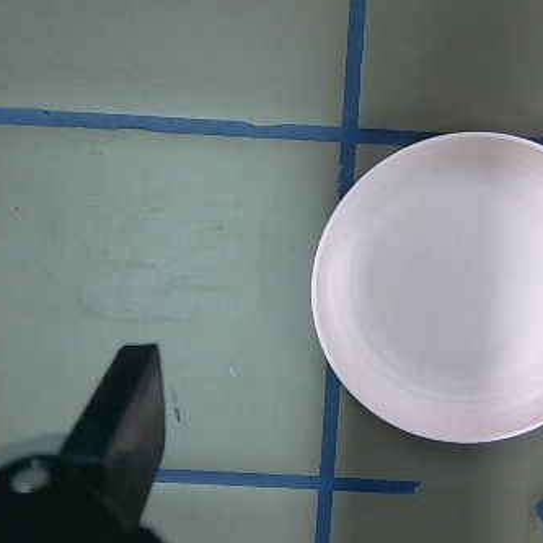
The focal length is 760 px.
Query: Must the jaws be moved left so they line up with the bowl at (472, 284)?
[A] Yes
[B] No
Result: B
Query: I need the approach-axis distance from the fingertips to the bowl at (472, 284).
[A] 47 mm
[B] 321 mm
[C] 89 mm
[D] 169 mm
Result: B
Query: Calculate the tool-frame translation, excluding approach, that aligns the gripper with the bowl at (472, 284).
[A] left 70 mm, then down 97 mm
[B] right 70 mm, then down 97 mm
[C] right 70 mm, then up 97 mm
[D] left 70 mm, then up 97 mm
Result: B
